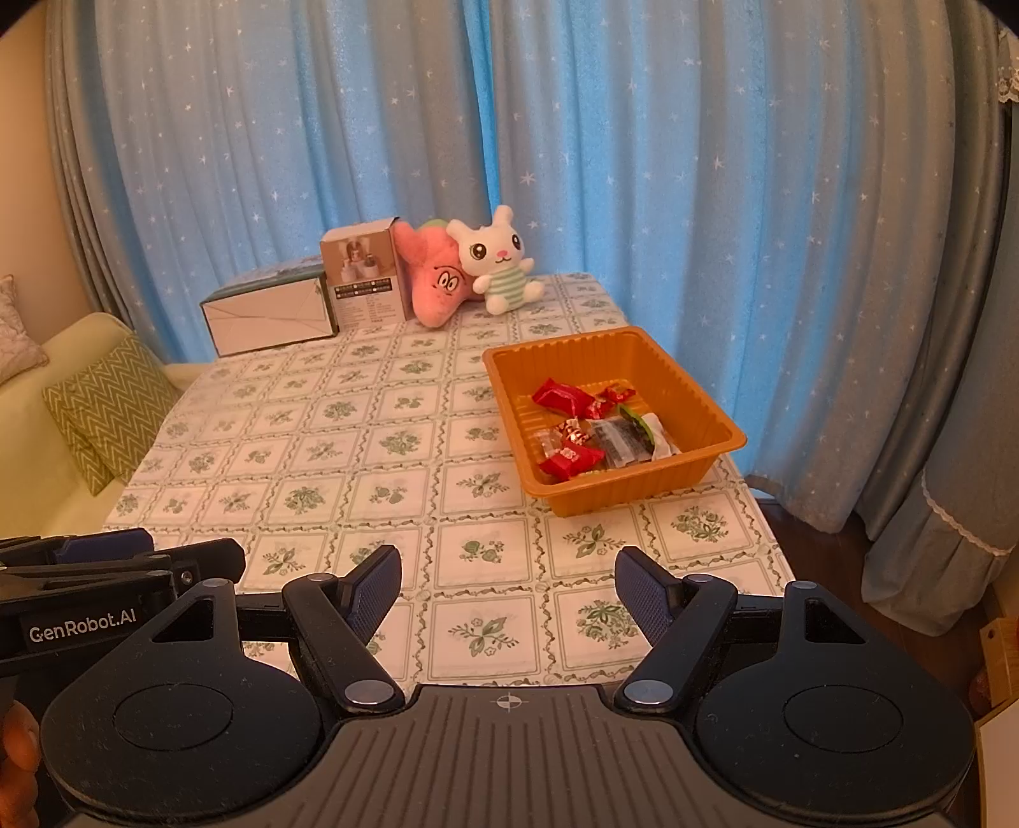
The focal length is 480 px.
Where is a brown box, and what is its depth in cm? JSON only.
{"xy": [366, 280], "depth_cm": 81.2}
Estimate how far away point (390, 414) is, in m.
0.622
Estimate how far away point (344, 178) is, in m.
0.999
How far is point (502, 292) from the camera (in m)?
0.811
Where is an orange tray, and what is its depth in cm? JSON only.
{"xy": [621, 355], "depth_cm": 62.0}
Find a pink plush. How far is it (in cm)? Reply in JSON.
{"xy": [440, 286], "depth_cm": 81.9}
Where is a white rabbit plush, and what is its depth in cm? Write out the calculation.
Position in the image: (490, 251)
Endpoints: (464, 272), (523, 248)
Size in pixels = sqrt((523 - 464)**2 + (272 - 248)**2) = 64 px
Actual size ~ 11.3 cm
Depth = focal length * actual size / size in pixels = 480 * 11.3 / 64 = 84.8 cm
